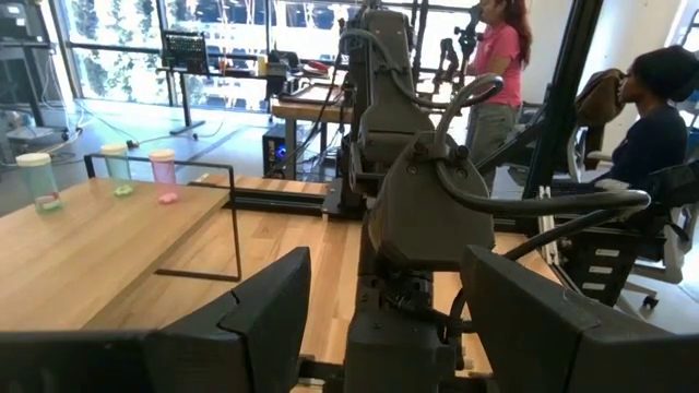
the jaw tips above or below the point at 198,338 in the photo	Above.
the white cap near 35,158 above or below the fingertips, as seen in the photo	Above.
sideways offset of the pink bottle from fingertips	Left by 23.4 centimetres.
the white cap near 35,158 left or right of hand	Left.
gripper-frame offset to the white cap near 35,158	Left by 34.3 centimetres; down by 2.9 centimetres; forward by 26.1 centimetres.
